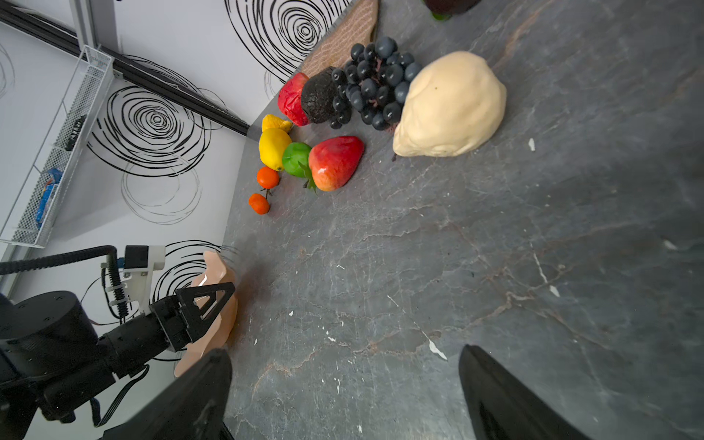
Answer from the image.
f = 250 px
* **the surface at (x=178, y=54) vs the surface at (x=378, y=164) nearer camera:** the surface at (x=378, y=164)
* **distance camera to the surface at (x=72, y=247):** 0.588 m
* **the surface at (x=483, y=100)/the surface at (x=333, y=368) closer to camera:** the surface at (x=483, y=100)
* **the surface at (x=615, y=311) depth (from camera):** 0.120 m
* **d(the surface at (x=483, y=100), the surface at (x=178, y=54)):** 0.832 m
* **the surface at (x=91, y=193) camera range:** 0.624 m
